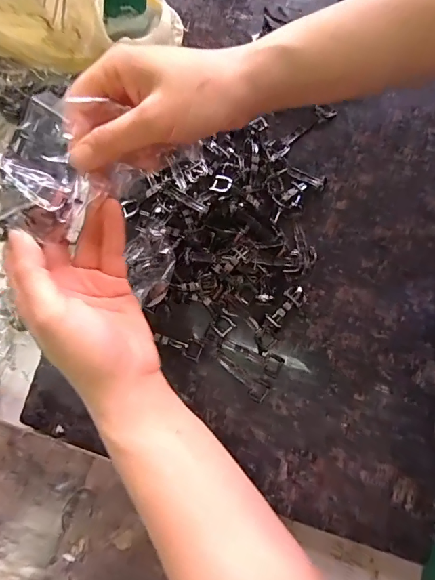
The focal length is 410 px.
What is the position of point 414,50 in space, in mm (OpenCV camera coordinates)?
(133, -163, 255)

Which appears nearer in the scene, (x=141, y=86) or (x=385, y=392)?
(x=141, y=86)

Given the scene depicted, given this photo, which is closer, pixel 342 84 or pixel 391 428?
pixel 342 84

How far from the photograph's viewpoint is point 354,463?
34.9 cm

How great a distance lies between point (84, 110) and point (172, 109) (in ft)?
0.198

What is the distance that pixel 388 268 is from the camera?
0.353m

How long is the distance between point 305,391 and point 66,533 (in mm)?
212

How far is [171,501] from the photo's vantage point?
249 mm

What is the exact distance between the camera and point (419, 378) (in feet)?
1.122

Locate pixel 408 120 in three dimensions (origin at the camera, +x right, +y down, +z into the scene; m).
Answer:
(0.179, -0.160, 0.360)

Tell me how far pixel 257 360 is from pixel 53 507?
191 millimetres

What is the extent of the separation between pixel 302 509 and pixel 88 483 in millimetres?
170

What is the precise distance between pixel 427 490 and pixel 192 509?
0.205 m

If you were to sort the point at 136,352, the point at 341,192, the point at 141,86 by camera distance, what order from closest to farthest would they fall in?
the point at 141,86
the point at 136,352
the point at 341,192

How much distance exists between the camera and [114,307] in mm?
289

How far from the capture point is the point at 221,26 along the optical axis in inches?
15.37

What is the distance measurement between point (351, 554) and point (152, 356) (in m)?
0.250

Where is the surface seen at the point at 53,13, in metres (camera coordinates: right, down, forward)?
(-0.144, -0.245, 0.337)

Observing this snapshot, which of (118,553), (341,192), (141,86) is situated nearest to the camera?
(141,86)

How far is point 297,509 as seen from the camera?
1.142 feet

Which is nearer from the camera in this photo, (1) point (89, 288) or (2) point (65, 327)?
(2) point (65, 327)

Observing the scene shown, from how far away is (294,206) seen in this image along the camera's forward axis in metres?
0.357

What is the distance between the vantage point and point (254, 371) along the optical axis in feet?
1.164
